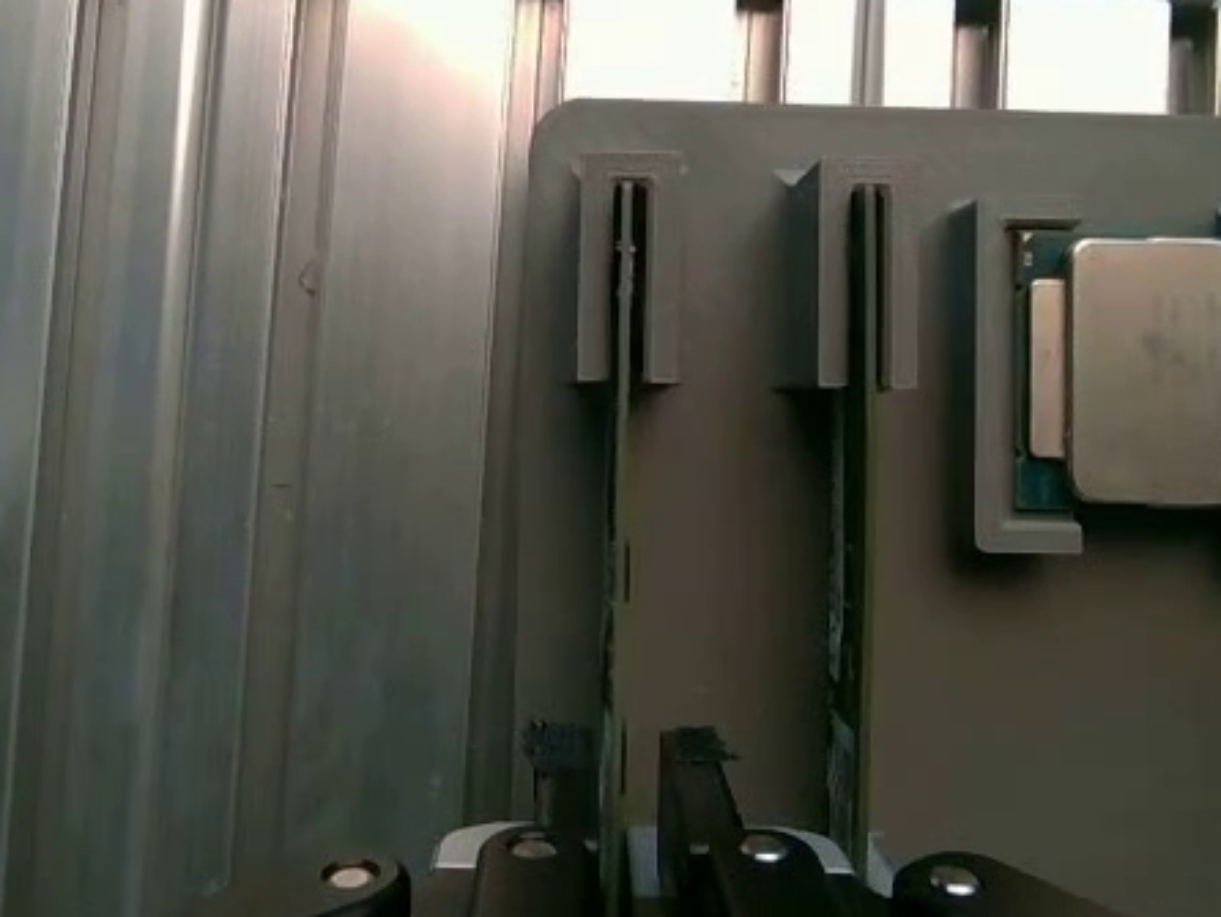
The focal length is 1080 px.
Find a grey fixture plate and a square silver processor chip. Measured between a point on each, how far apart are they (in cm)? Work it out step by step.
Grey fixture plate: pixel (1189, 726), depth ≈ 18.2 cm
Square silver processor chip: pixel (1184, 327), depth ≈ 17.1 cm
Difference in the image plane ≈ 6.8 cm
Depth difference = 18.2 − 17.1 = 1.1 cm
Total distance = √(difference in the image plane² + depth difference²) = √(6.8² + 1.1²) = 6.9 cm
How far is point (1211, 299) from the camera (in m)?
0.171
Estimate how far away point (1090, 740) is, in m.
0.181
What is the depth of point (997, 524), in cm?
17.3
